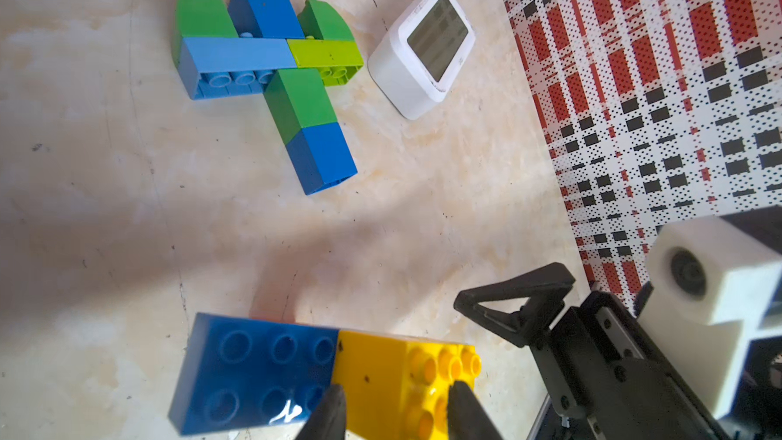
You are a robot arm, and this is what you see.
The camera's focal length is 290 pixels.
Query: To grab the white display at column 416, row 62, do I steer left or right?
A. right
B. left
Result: A
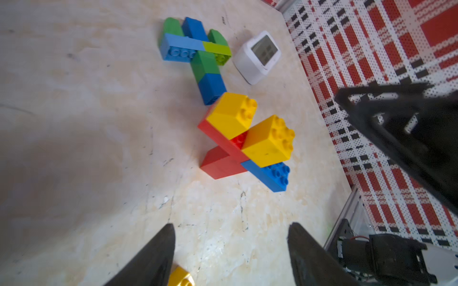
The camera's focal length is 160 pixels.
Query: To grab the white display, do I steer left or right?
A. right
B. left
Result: A
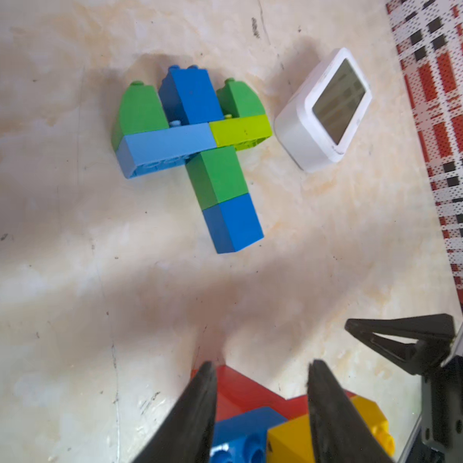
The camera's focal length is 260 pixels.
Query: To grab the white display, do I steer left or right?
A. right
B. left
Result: A
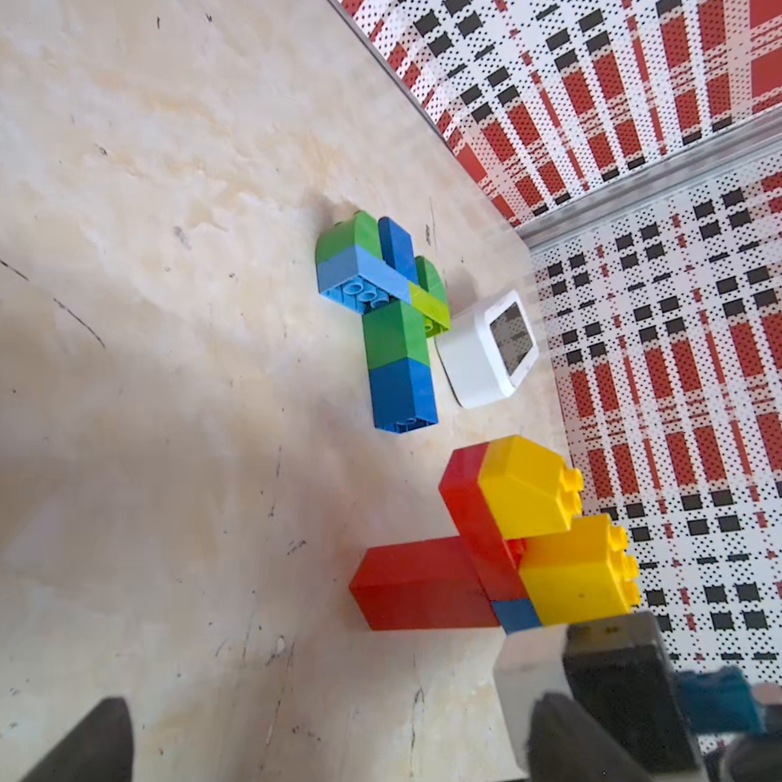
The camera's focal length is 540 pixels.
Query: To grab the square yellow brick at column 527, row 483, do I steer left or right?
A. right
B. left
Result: A
